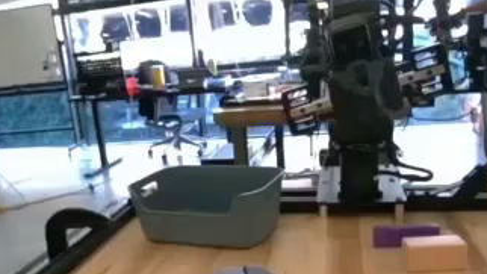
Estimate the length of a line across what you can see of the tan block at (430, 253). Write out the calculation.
Actual size ≈ 6.3 cm
Endpoints: (406, 255), (466, 251)
Size in the image = √((466 − 406)² + (255 − 251)²) = 60 px
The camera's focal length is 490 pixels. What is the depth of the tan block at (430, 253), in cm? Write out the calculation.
Depth = focal length × actual size / size in the image = 490 × 6.3 / 60 = 51.5 cm
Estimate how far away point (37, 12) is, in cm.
443.1
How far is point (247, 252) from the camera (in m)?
0.63
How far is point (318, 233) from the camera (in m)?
0.67
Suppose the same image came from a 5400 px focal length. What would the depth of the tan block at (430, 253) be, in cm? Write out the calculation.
Depth = focal length × actual size / size in the image = 5400 × 6.3 / 60 = 567.0 cm
